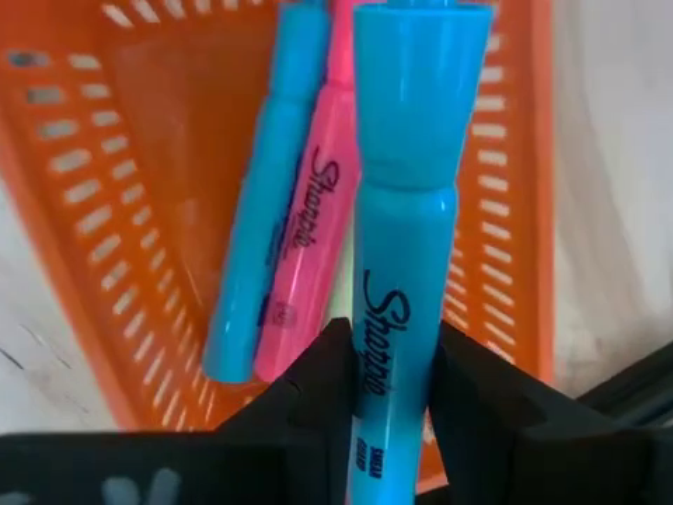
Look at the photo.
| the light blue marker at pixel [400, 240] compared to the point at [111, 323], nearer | the light blue marker at pixel [400, 240] |
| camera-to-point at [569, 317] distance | 19.7 cm |
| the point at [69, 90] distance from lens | 10.7 cm |
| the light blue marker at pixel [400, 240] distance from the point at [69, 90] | 8.8 cm |
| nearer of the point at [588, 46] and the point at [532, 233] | the point at [532, 233] |
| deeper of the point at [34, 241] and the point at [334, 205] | the point at [334, 205] |
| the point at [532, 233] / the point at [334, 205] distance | 5.4 cm |
